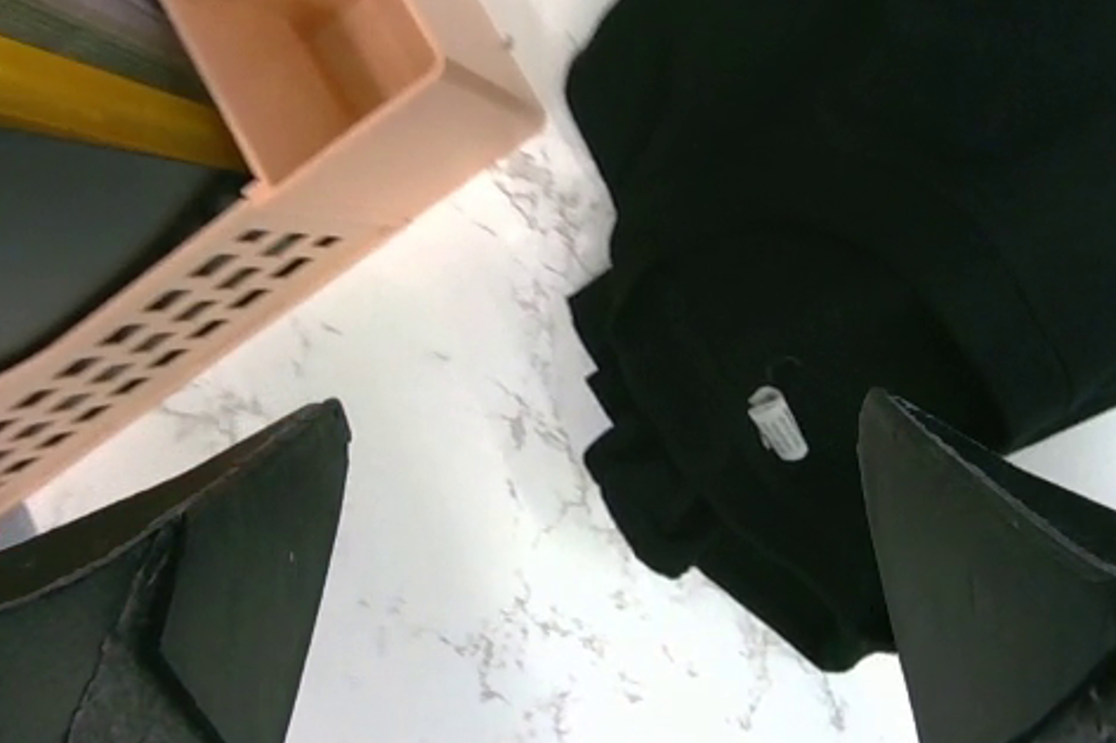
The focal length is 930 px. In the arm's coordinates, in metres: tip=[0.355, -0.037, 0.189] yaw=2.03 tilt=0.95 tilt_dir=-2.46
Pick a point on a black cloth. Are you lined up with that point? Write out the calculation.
Black cloth: pixel (992, 90)
Going straight down, the gripper lands at: (731, 383)
Gap right in the picture ≈ 0.072 m
Gap up in the picture ≈ 0.077 m
Picture right, in the arm's axes = (cos(yaw), sin(yaw)) = (cos(2.03), sin(2.03)) = (-0.443, 0.896)
Picture up, in the arm's axes = (-sin(yaw), cos(yaw)) = (-0.896, -0.443)
Move = gap right · picture right + gap up · picture up = 0.072 · (-0.443, 0.896) + 0.077 · (-0.896, -0.443) = (-0.101, 0.030) m
New position = tip + move = (0.355, -0.037) + (-0.101, 0.030) = (0.254, -0.007) m
Length of the move = √((-0.101)² + 0.030²) = 0.105 m
Lined up (within 0.02 m)? 0.105 ≥ 0.02, so no
